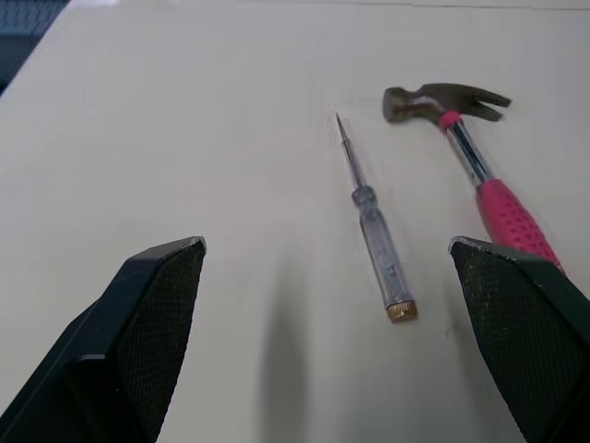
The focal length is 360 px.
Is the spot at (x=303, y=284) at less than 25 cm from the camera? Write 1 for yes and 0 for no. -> 1
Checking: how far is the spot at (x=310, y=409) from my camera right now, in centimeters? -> Approximately 13.6 cm.
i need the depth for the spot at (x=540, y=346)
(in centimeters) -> Approximately 6.4 cm.
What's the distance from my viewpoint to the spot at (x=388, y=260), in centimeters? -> Approximately 16.6 cm.
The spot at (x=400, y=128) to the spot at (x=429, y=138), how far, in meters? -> Approximately 0.018 m.
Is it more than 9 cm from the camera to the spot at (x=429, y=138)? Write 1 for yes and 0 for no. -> 1
